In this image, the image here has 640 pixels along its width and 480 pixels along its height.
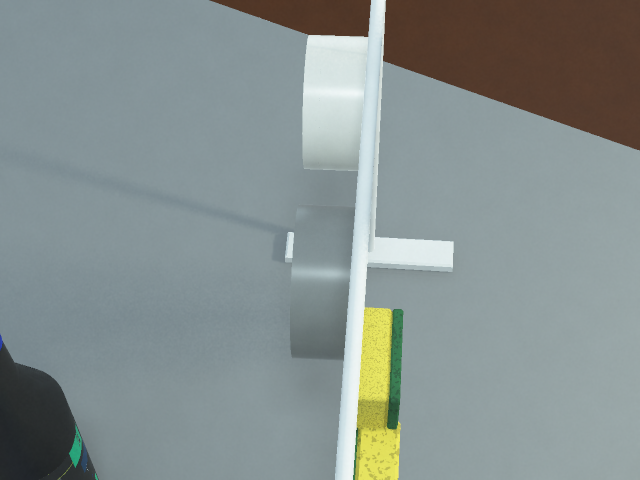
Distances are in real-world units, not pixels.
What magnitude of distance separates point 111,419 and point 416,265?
1.039 feet

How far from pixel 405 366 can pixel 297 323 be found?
292 mm

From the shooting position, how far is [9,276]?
113.5 centimetres

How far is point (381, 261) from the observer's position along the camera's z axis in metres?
1.127

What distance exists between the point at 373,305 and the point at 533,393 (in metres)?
0.168

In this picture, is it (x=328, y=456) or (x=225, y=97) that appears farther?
(x=225, y=97)

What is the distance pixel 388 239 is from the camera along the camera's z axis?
1140 mm

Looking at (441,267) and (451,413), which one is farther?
(441,267)

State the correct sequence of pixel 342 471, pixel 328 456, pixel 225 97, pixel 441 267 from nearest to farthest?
pixel 342 471
pixel 328 456
pixel 441 267
pixel 225 97

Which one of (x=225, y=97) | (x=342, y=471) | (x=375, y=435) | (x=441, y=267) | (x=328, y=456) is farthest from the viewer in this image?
(x=225, y=97)

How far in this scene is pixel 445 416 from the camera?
3.430 ft

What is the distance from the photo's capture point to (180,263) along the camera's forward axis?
1.142 m

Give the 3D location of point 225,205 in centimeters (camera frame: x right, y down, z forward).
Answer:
(-9.4, -3.4, 118.1)

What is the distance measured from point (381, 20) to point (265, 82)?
497 millimetres

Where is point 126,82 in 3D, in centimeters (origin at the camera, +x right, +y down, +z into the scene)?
(-20.8, -17.0, 127.7)

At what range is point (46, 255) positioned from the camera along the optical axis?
1.149m

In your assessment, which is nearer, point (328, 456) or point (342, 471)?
point (342, 471)

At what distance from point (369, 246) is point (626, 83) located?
138.1cm

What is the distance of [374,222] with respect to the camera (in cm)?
109.5

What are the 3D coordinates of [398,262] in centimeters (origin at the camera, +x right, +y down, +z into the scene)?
(7.5, 2.1, 112.6)

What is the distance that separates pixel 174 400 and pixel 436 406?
233mm

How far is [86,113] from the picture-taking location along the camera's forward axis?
49.30 inches

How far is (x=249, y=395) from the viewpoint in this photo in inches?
41.72
